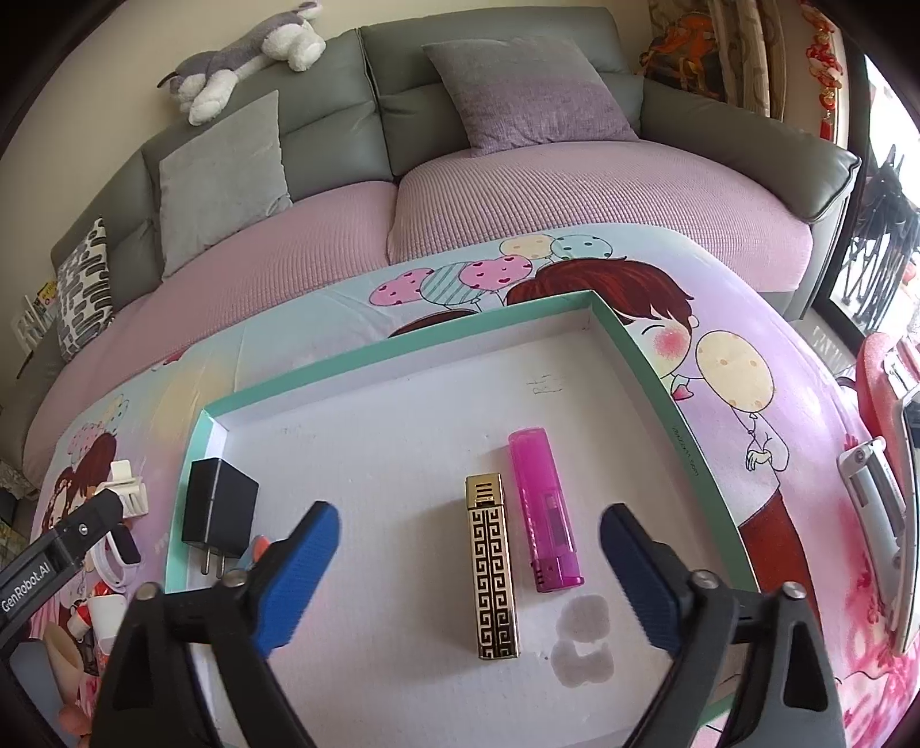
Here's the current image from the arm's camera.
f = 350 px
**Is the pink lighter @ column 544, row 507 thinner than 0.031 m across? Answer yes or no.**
yes

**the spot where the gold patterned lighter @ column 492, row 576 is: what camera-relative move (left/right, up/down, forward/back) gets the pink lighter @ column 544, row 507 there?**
left 0.025 m, then down 0.022 m, then back 0.024 m

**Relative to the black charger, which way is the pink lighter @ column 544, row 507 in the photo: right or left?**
right

